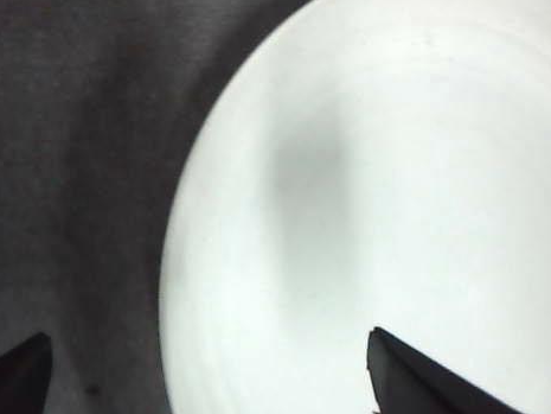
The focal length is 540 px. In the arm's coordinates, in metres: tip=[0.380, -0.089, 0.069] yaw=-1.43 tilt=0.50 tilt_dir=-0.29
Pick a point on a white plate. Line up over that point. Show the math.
White plate: pixel (383, 173)
Going straight down, the gripper lands at: (194, 332)
Error right in the image ≈ 0.068 m
Error up in the image ≈ 0.049 m
Image right, in the arm's axes = (cos(yaw), sin(yaw)) = (cos(-1.43), sin(-1.43)) = (0.140, -0.990)
Image up, in the arm's axes = (-sin(yaw), cos(yaw)) = (0.990, 0.140)
Move = error right · image right + error up · image up = 0.068 · (0.140, -0.990) + 0.049 · (0.990, 0.140) = (0.058, -0.060) m
New position = tip + move = (0.380, -0.089) + (0.058, -0.060) = (0.438, -0.149) m
Length of the move = √(0.058² + (-0.060)²) = 0.083 m
Lined up already (within 0.02 m)? 0.083 ≥ 0.02, so no
